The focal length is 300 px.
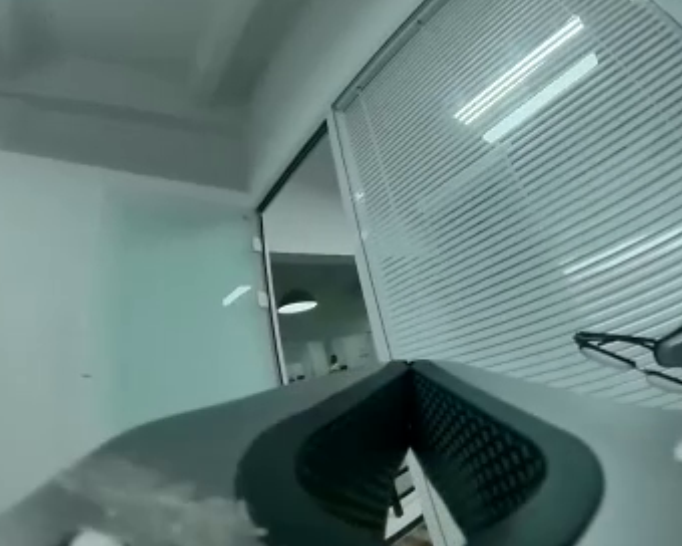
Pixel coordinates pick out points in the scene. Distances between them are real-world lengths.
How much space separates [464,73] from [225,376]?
1.667m

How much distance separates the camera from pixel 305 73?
1.397 metres

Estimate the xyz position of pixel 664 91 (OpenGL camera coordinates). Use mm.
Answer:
(643, 327, -319)

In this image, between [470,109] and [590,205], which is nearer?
[590,205]

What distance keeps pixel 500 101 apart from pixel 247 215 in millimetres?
1614

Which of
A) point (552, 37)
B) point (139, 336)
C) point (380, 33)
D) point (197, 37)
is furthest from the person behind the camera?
point (197, 37)

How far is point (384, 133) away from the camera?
0.997 meters

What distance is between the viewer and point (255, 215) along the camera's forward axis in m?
1.917

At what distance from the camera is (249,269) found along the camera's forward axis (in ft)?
5.851

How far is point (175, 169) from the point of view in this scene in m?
1.712

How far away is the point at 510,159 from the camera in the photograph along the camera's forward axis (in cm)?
63.7

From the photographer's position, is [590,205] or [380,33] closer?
[590,205]

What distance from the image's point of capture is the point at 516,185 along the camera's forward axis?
63.3cm

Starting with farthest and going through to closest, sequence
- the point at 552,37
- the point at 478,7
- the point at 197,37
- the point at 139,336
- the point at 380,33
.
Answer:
the point at 197,37 → the point at 139,336 → the point at 380,33 → the point at 478,7 → the point at 552,37

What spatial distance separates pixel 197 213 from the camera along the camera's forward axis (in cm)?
170.9

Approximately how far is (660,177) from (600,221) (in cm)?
15.6

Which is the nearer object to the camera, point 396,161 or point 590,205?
point 590,205

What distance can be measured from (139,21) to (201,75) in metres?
0.568

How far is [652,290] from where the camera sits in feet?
1.354

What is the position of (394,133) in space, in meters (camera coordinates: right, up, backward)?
(0.178, 0.483, -0.961)

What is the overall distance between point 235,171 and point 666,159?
2140 mm

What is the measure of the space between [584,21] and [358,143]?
0.878 metres

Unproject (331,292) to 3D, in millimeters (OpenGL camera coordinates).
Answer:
(-82, -174, -2794)
